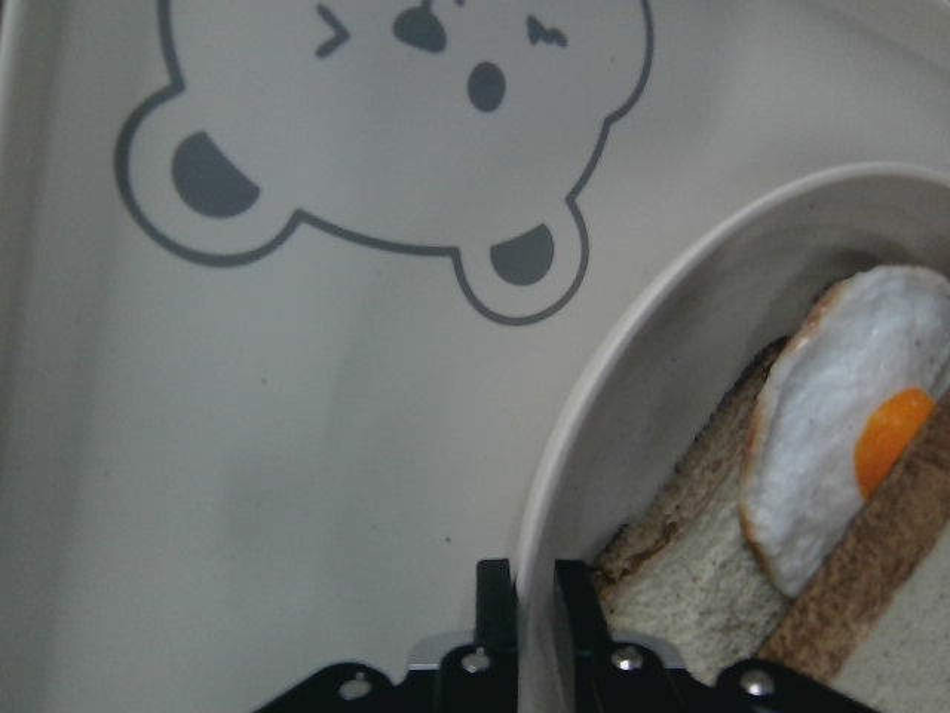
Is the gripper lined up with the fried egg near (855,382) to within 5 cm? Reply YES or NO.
NO
